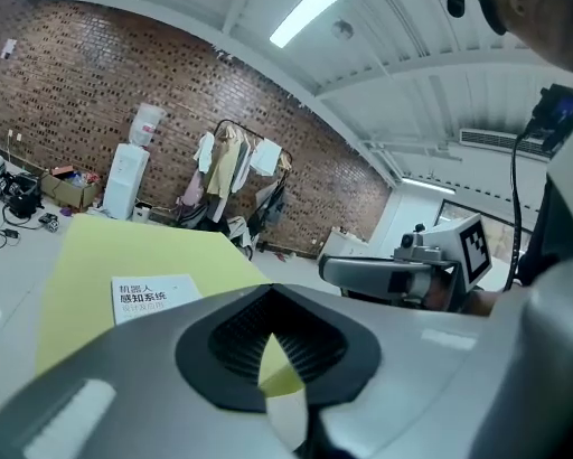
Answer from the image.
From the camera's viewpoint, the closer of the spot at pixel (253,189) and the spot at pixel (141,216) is the spot at pixel (141,216).
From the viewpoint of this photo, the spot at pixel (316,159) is 2.71m away.
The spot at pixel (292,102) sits 2.10m from the camera.
